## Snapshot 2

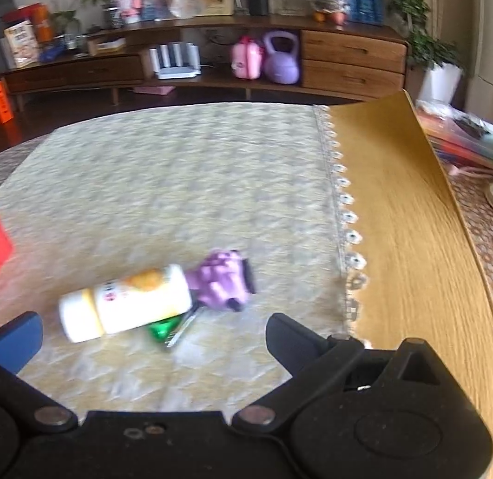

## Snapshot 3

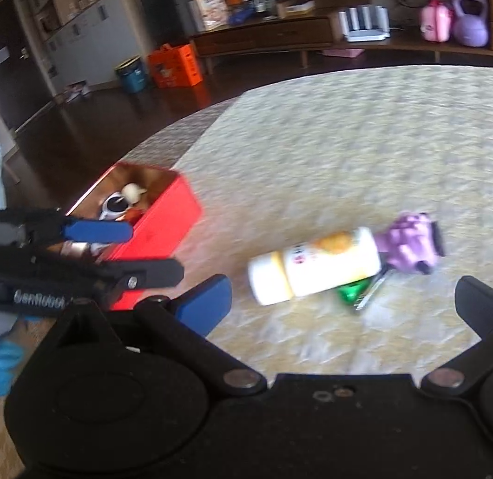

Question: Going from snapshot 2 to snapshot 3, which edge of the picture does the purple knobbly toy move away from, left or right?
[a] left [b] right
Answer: a

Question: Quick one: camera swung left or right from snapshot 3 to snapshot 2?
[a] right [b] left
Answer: a

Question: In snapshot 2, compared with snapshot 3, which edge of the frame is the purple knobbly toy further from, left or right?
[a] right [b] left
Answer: a

